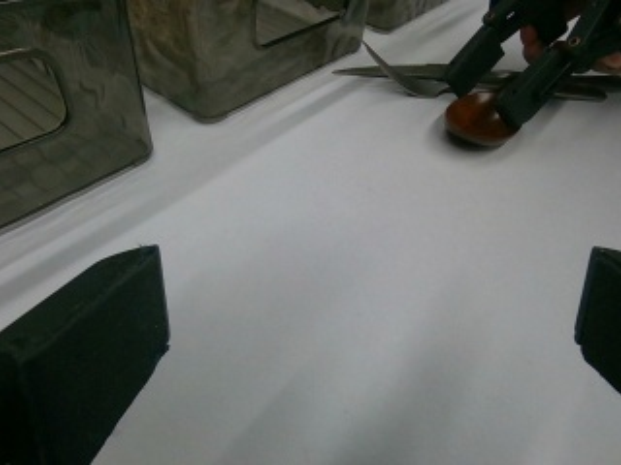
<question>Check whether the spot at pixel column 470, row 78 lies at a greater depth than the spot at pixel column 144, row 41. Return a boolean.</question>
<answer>true</answer>
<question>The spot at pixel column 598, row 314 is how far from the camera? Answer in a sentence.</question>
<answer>That's 7.3 centimetres.</answer>
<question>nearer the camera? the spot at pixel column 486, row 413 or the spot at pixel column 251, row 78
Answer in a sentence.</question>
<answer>I'd say the spot at pixel column 486, row 413.</answer>
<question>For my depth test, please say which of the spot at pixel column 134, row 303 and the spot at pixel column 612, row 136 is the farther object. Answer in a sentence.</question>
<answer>The spot at pixel column 612, row 136 is farther.</answer>
